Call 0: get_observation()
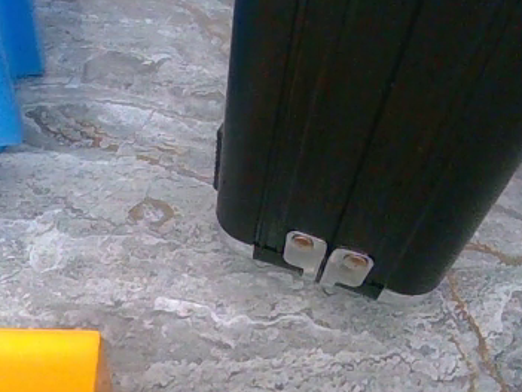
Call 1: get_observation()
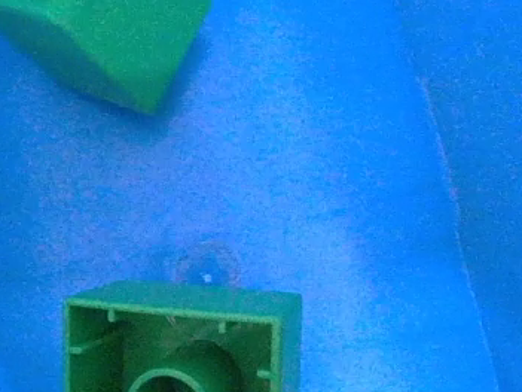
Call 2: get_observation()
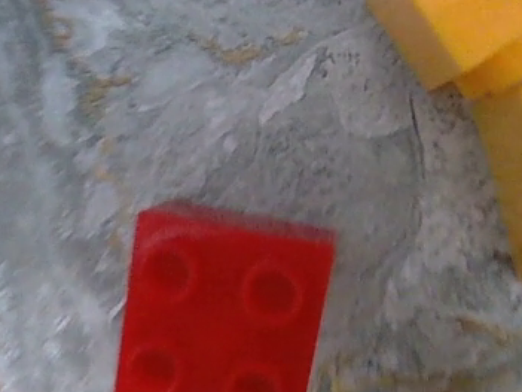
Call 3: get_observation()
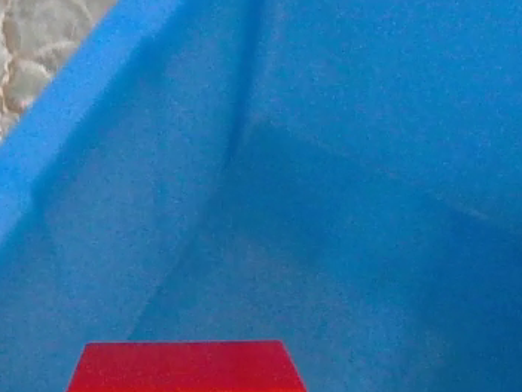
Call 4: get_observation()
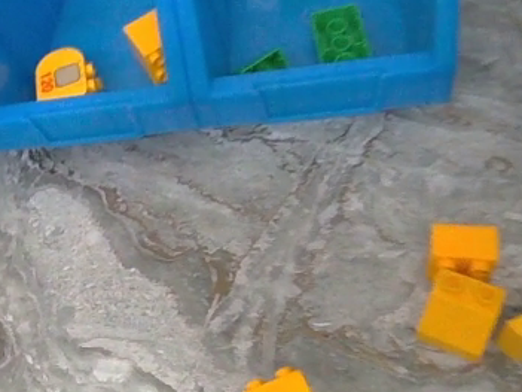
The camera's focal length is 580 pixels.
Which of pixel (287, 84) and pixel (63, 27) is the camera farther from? pixel (63, 27)
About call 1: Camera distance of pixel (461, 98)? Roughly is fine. about 131 mm
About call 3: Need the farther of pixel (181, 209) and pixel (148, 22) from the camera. pixel (181, 209)
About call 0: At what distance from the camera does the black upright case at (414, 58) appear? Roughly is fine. about 106 mm
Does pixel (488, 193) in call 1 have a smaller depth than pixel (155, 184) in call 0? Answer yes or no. yes
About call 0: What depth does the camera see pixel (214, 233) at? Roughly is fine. about 191 mm
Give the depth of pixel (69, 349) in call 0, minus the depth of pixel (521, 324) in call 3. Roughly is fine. -79 mm
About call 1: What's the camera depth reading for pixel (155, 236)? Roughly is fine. about 143 mm
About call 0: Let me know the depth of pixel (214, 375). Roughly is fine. about 159 mm
